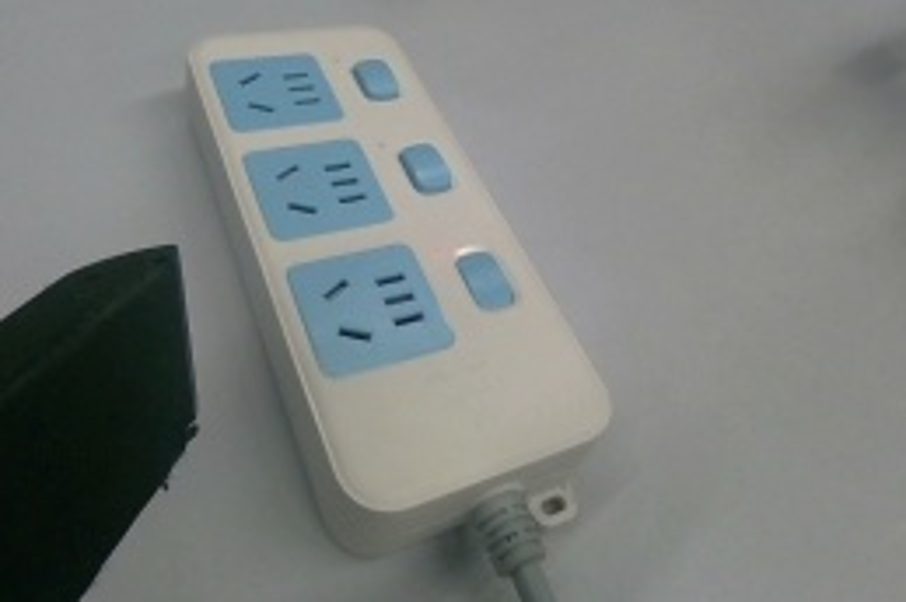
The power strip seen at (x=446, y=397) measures 7.2 cm across.
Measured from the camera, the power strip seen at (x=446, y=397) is 17.8 cm away.
